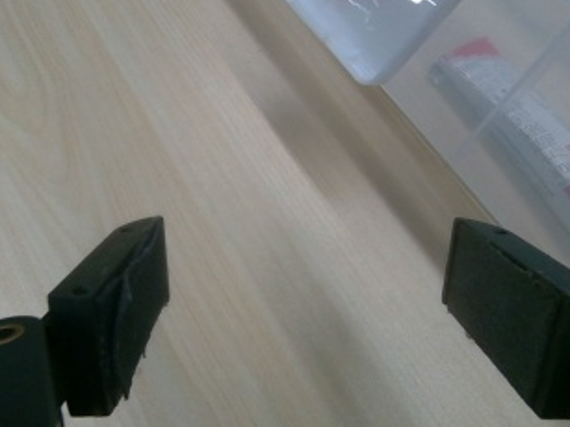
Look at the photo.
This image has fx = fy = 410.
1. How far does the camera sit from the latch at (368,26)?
Approx. 131 millimeters
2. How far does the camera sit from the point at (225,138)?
Approx. 185 millimeters
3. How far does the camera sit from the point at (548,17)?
Approx. 213 millimeters
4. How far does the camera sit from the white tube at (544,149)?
Approx. 171 millimeters
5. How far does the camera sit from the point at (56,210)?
Approx. 172 millimeters
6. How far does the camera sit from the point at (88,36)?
Approx. 204 millimeters
